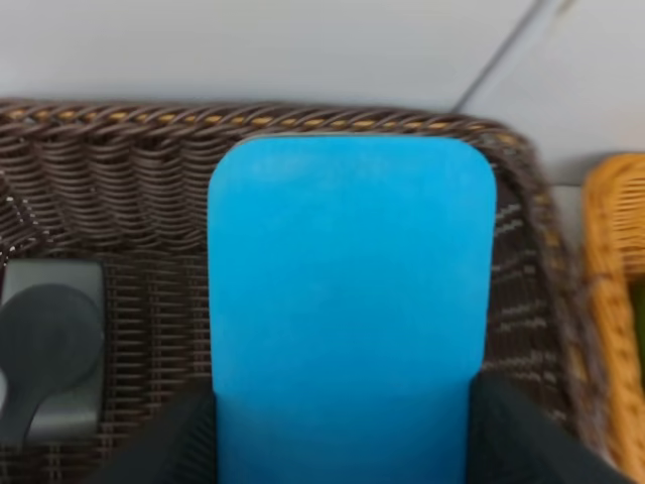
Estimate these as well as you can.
Question: distance camera the point at 375,342
Reply in plain English.
Answer: Roughly 4.3 in.

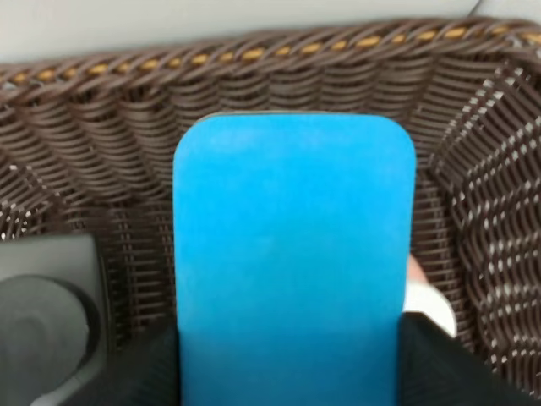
Question: distance camera the point at 61,225
Reply in plain English.
Answer: Roughly 10.9 in.

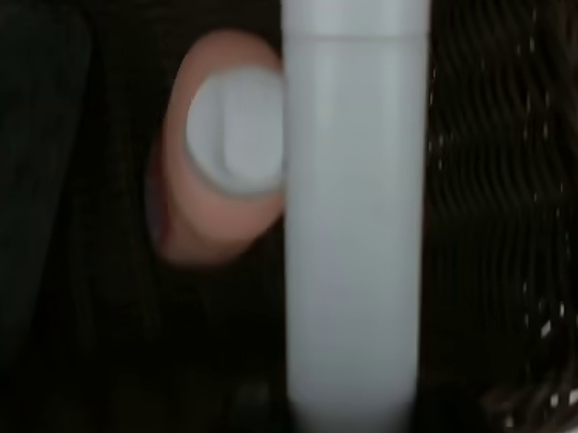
Question: distance camera the point at 115,345
Reply in plain English.
Answer: Roughly 11.8 in.

